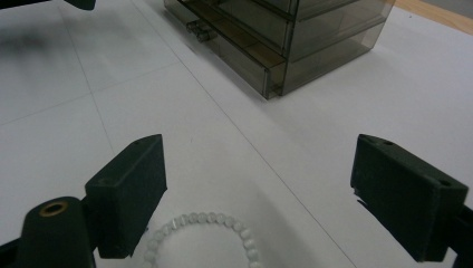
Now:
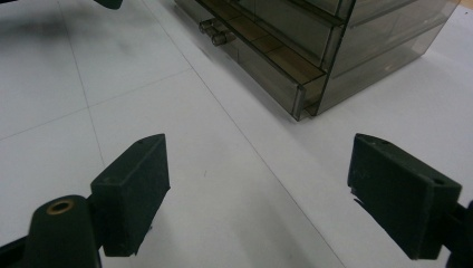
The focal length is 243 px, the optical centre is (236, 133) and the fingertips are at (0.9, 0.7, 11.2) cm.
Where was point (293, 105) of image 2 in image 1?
[263, 87]
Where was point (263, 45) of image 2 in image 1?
[241, 41]
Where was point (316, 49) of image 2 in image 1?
[277, 40]
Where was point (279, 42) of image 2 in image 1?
[253, 39]
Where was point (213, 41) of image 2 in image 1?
[198, 39]
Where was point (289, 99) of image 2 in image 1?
[259, 82]
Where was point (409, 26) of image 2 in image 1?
[355, 23]
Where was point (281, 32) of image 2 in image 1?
[253, 29]
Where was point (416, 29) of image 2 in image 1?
[361, 26]
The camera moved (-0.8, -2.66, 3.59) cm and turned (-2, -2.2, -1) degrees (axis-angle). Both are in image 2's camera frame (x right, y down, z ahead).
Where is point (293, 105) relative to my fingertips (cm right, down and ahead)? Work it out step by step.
Same point in image 1: (263, 87)
Lens distortion: small
Without the rotation = (263, 87) rotated by (2, 2.2, 1) degrees = (274, 78)
Disparity in y = 78 - 105 = -27 px
Pixels from centre = 78 - 133 = -55 px
Depth = (focal length * move down - pixels from centre * move ahead) / disparity = (243 * (-2.66) - (-55) * 3.59) / (-27) = (-646.38 - (-197.45)) / (-27) = -448.93 / (-27) = 16.6 cm
Right of the camera = (x - centre x) * depth / focal length = (293 - 236) * 16.6 / 243 = 3.9 cm
Down from the camera = (y - centre y) * depth / focal length = (105 - 133) * 16.6 / 243 = -1.9 cm
Offset = (right, down, depth) - fingertips = (3.9, -1.9, 16.6) - (0.9, 0.7, 11.2) = (3.0, -2.6, 5.4) cm
Between the fingers? no
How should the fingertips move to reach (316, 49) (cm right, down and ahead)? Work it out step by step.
Same point in image 1: (277, 40)
Lens distortion: small
Without the rotation = (277, 40) rotated by (2, 2.2, 1) degrees = (289, 30)
Disparity in x = 289 - 316 = -27 px
Pixels from centre = 289 - 236 = 53 px
Depth = (focal length * move right - pixels from centre * move ahead) / disparity = (243 * (-0.8) - 53 * 3.59) / (-27) = (-194.4 - 190.27) / (-27) = -384.67 / (-27) = 14.2 cm
Right of the camera = (x - centre x) * depth / focal length = (316 - 236) * 14.2 / 243 = 4.7 cm
Down from the camera = (y - centre y) * depth / focal length = (49 - 133) * 14.2 / 243 = -4.9 cm
Offset = (right, down, depth) - fingertips = (4.7, -4.9, 14.2) - (0.9, 0.7, 11.2) = (3.8, -5.6, 3.0) cm
Between the fingers? no
